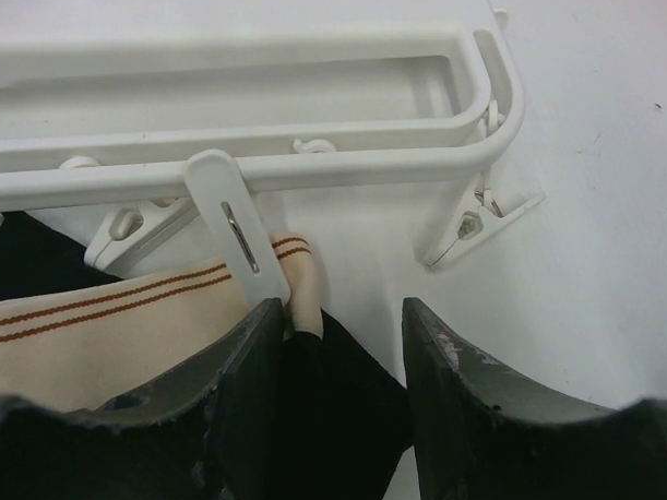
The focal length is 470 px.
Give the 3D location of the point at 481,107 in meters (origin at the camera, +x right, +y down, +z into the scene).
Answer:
(0.048, -0.046, 0.151)

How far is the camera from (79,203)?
0.14 metres

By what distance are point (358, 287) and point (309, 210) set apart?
0.03m

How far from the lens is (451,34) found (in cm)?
16.6

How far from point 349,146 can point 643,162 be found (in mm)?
144

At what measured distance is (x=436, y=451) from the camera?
93 mm

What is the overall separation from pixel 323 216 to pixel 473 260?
0.193 ft

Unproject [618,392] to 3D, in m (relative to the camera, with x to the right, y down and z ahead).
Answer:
(0.103, 0.052, 0.166)

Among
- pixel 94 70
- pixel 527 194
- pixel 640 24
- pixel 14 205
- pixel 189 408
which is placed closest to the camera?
pixel 189 408

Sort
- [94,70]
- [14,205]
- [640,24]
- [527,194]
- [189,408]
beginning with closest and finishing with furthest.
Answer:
[189,408]
[14,205]
[94,70]
[527,194]
[640,24]

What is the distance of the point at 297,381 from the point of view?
14.2 cm

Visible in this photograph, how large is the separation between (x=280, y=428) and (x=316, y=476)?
18mm

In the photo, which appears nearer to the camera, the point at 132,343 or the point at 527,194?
the point at 132,343

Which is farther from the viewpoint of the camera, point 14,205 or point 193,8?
point 193,8

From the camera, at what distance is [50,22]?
0.478ft

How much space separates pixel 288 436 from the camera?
13.9 cm

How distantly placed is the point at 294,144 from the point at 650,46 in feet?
0.66

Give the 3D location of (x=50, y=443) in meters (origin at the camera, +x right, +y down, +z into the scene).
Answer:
(-0.023, 0.016, 0.039)

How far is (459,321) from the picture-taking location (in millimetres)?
168

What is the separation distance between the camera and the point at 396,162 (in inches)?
5.56

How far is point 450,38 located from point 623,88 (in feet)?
0.35

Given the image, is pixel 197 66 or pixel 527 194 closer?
pixel 197 66

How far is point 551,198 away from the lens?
19.0 cm
